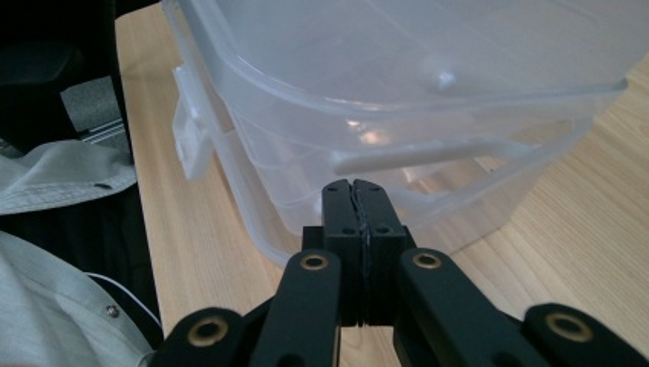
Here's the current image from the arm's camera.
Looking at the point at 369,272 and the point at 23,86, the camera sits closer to the point at 369,272.
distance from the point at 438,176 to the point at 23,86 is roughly 44.9 centimeters
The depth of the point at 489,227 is 23.2 centimeters.
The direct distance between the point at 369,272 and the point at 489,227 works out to 18.4 centimeters.
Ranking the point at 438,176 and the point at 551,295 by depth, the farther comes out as the point at 438,176.
